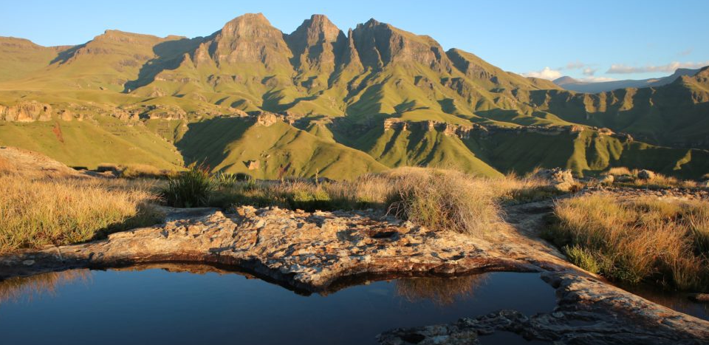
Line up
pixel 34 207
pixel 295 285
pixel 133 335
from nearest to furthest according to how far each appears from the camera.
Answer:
1. pixel 133 335
2. pixel 295 285
3. pixel 34 207

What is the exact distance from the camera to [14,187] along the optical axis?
33.1 feet

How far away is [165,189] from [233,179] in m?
4.94

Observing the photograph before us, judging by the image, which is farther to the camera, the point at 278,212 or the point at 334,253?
the point at 278,212

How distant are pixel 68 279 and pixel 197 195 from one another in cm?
576

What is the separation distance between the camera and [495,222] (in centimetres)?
1031

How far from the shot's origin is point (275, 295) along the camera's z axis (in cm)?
618

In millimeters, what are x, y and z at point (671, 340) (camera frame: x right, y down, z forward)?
(3647, 1938, 4741)

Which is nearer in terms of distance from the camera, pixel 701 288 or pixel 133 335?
pixel 133 335

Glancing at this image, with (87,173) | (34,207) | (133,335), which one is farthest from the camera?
(87,173)

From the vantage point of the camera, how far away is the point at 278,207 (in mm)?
10721

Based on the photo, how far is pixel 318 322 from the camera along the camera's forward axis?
534 cm

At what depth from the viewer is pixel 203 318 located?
5378mm

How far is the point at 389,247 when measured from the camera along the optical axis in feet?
25.8

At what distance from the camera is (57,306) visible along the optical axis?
18.5ft

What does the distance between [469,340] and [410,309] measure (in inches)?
46.4

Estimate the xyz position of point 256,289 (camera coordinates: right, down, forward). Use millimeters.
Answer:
(-1520, 1816, 6414)

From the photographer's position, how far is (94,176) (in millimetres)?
21203

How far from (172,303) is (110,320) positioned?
77 centimetres

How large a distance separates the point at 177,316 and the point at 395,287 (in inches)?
126

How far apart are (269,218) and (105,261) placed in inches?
124

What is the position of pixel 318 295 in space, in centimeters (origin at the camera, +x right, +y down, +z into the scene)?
(-54, 186, 622)

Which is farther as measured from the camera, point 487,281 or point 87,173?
point 87,173
